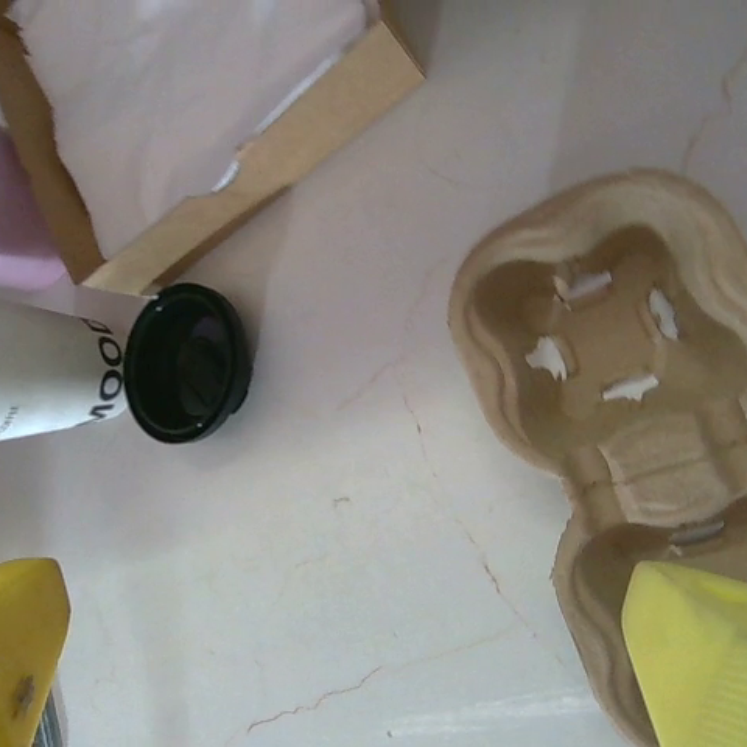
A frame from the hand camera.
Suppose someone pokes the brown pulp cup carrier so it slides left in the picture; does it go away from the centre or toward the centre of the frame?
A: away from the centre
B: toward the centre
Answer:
B
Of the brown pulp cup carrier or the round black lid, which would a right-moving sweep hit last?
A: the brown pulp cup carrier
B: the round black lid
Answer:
A
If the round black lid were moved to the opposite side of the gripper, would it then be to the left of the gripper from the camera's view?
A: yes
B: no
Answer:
B
